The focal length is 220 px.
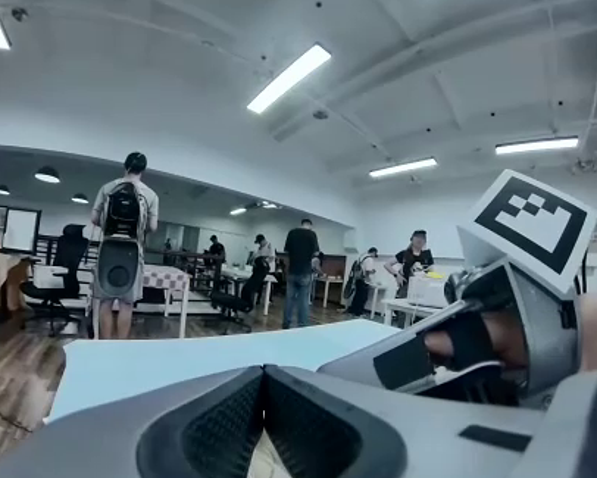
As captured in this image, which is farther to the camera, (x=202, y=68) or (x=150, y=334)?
(x=202, y=68)

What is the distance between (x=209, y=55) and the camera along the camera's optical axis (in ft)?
7.759

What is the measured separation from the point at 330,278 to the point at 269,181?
284.1cm

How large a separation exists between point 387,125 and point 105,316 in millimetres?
4457

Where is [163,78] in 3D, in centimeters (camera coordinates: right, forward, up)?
(-194.1, 265.3, 255.4)

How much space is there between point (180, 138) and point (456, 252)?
5.381m

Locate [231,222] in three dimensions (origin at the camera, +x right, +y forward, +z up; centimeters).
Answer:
(-165.0, 534.0, 42.2)

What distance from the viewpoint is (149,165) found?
262.4 cm

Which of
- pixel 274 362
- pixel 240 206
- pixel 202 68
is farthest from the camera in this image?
pixel 240 206

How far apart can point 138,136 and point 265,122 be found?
2160mm

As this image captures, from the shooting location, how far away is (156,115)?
2654 mm

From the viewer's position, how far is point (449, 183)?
434.9 centimetres

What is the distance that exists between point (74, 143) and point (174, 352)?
3.382 m

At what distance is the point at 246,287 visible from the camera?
2903mm

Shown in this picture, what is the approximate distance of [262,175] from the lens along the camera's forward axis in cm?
388.4

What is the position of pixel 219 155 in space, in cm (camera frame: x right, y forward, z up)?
(-123.2, 334.9, 138.5)

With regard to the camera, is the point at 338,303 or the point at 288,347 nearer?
the point at 288,347

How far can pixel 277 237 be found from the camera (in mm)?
5724

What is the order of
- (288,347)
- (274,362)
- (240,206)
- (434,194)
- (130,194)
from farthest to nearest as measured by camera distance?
(240,206), (434,194), (130,194), (288,347), (274,362)

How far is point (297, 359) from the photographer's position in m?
0.530

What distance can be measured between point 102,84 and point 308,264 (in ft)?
13.119

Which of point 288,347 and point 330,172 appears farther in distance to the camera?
point 330,172

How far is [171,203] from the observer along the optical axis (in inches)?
192.13
